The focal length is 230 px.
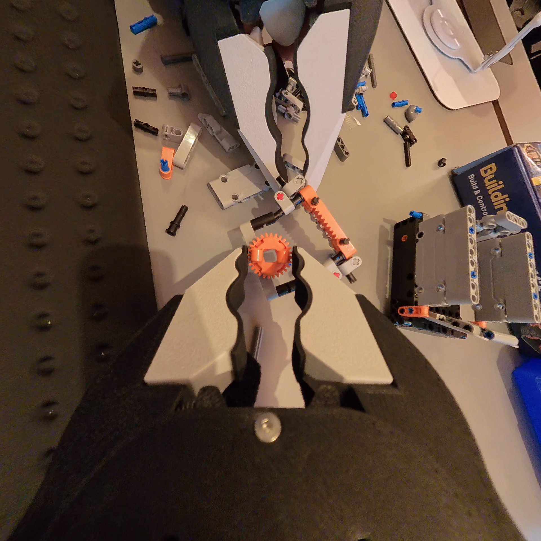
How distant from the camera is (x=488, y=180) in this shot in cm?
24.7

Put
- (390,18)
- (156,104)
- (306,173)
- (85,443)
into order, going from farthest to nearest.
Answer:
(390,18)
(156,104)
(306,173)
(85,443)

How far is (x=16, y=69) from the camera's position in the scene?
13.2 centimetres

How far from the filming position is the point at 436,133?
0.289m

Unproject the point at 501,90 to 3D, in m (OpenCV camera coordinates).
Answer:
(0.375, -0.293, 0.369)

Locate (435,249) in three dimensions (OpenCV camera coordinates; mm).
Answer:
(129, -17, 177)

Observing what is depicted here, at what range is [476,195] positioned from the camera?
26.1 cm

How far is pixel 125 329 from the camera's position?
0.128 m

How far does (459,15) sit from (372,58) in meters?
0.248

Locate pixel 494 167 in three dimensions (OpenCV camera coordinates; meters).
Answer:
(0.237, -0.109, 0.241)

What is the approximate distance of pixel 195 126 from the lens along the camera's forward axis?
0.176 metres

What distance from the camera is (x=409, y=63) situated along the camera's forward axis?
0.299m

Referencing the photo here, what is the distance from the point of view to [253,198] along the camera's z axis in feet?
0.622

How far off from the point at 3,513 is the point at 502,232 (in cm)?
33.6

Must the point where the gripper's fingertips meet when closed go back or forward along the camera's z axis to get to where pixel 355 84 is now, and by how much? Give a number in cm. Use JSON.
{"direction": "back", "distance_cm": 3.3}

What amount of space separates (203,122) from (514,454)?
433mm

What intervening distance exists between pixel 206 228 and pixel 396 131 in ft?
0.813

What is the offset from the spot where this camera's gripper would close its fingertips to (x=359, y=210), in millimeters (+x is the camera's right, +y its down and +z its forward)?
(88, -45, 72)

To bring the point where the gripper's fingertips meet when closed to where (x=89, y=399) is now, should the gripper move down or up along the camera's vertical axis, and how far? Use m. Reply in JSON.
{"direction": "down", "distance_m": 0.048}

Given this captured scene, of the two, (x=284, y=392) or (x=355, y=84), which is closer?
(x=355, y=84)

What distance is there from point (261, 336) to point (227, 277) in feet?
0.259

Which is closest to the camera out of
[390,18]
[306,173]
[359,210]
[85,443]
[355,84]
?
[85,443]

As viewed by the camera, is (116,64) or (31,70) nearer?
(31,70)

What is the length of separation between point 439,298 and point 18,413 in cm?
25.2

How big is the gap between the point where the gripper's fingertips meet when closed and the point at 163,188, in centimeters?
9.3

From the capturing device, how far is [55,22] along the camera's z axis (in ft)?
0.473

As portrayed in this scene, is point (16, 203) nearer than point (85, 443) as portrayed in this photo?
No
